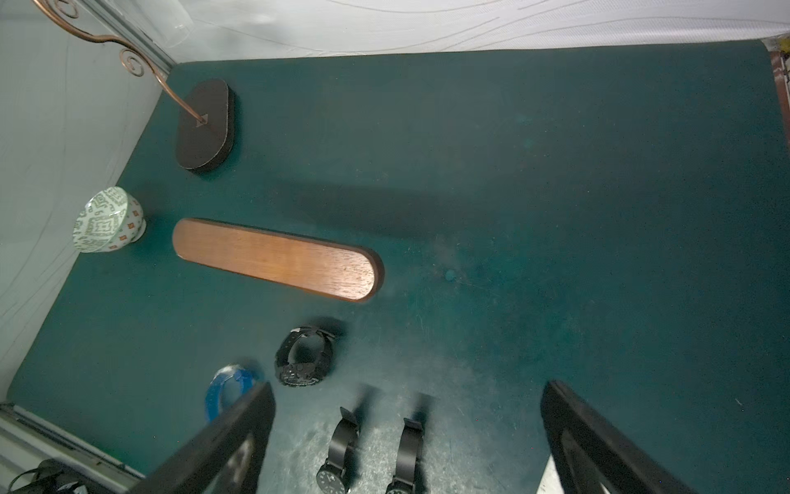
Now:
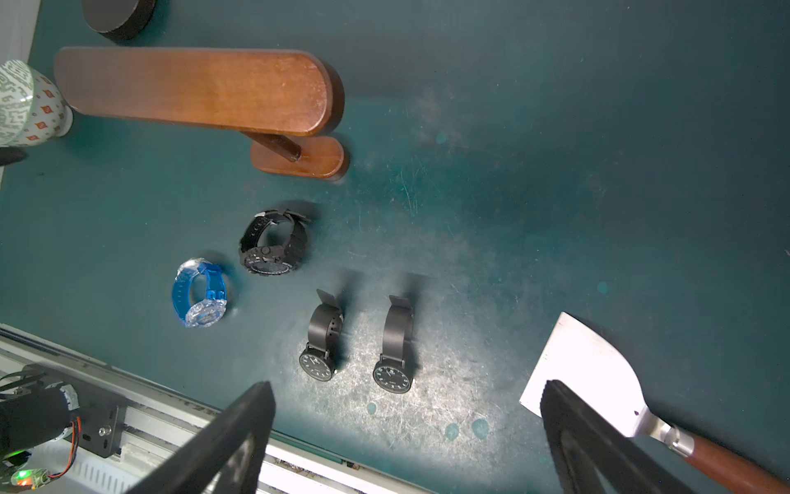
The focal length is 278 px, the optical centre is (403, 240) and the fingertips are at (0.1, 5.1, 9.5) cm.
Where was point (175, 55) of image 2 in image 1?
[269, 237]
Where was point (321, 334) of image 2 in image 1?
[341, 452]
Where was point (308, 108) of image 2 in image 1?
[359, 284]
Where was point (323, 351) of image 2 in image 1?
[340, 469]
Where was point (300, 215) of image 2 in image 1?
[330, 334]
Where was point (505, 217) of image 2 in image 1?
[503, 348]
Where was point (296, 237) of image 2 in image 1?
[326, 355]
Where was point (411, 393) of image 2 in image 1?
out of view
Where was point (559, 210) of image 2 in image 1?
[547, 346]
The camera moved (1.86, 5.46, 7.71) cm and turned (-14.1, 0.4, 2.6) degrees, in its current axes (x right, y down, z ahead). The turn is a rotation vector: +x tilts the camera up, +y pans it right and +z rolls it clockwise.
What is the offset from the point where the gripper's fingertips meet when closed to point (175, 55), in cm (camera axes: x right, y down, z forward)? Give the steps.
Same point in image 1: (269, 237)
Lens distortion: small, but non-square pixels can throw off triangulation
Depth by eye ≈ 19.1 cm
Right of the camera ≈ -15.8 cm
Down from the camera ≈ -11.9 cm
Offset = (right, down, depth) - fingertips = (-15.8, -11.9, 19.1) - (0.1, 5.1, 9.5) = (-15.9, -17.0, 9.6) cm
Between the fingers? no
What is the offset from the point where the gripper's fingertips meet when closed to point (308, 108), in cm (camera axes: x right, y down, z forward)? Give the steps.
Same point in image 1: (359, 284)
Lens distortion: small, but non-square pixels can throw off triangulation
Depth by eye ≈ 17.6 cm
Right of the camera ≈ -6.1 cm
Down from the camera ≈ -7.8 cm
Offset = (right, down, depth) - fingertips = (-6.1, -7.8, 17.6) - (0.1, 5.1, 9.5) = (-6.2, -12.9, 8.1) cm
Between the fingers? no
